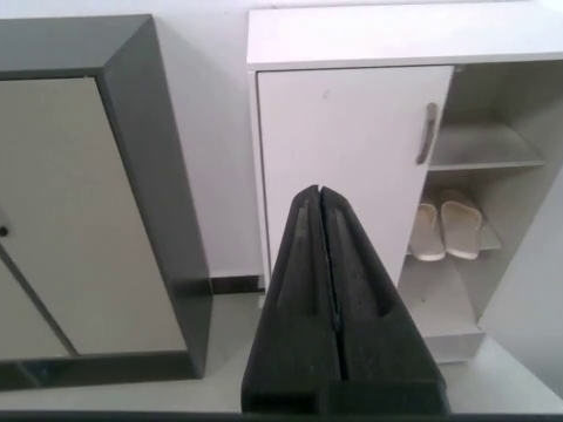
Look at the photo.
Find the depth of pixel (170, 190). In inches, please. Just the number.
25.9

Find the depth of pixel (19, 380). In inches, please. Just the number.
31.4

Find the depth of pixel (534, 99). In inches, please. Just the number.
23.2

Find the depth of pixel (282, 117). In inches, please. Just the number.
17.6

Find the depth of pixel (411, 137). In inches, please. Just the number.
18.6

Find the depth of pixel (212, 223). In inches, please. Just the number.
33.9

